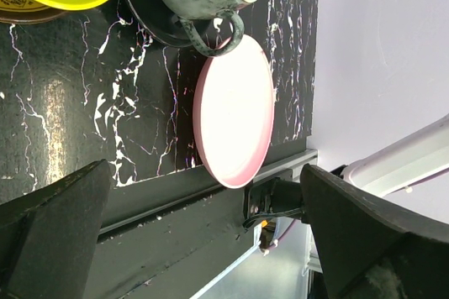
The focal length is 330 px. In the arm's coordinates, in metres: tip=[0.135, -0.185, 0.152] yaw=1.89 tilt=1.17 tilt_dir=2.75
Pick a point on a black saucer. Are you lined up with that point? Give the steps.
Black saucer: at (151, 12)
Where the gripper would land if it went straight down: (33, 143)
Gap right in the picture ≈ 0.104 m
Gap up in the picture ≈ 0.110 m
Picture right, in the arm's axes = (cos(yaw), sin(yaw)) = (cos(1.89), sin(1.89)) = (-0.314, 0.949)
Picture up, in the arm's axes = (-sin(yaw), cos(yaw)) = (-0.949, -0.314)
Move = gap right × picture right + gap up × picture up = 0.104 × (-0.314, 0.949) + 0.110 × (-0.949, -0.314) = (-0.137, 0.064) m
Target = tip + move = (0.135, -0.185) + (-0.137, 0.064) = (-0.002, -0.121) m
Length of the move = √((-0.137)² + 0.064²) = 0.151 m
Lined up (within 0.02 m)? 0.151 ≥ 0.02, so no
